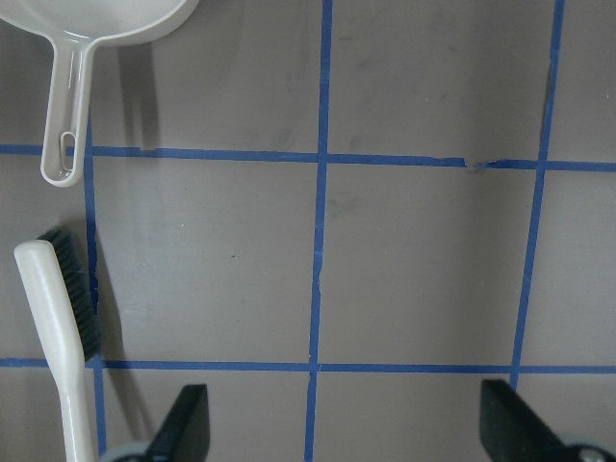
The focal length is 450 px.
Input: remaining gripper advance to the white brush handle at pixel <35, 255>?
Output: Around 264 mm forward.
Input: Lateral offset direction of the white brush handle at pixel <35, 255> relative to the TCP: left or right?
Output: It's left for the white brush handle at pixel <35, 255>.
